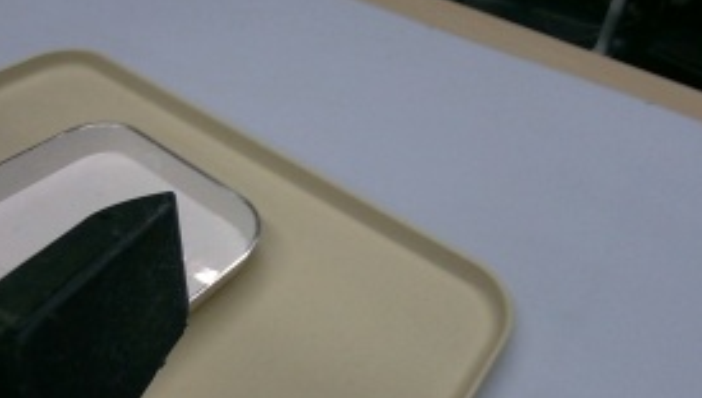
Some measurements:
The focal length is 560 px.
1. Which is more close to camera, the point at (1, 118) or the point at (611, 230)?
the point at (611, 230)
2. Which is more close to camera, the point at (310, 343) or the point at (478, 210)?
the point at (310, 343)
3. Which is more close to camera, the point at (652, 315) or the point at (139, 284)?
the point at (139, 284)
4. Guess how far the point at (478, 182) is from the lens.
approx. 34.7 centimeters
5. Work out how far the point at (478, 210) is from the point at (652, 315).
approx. 11.0 centimeters
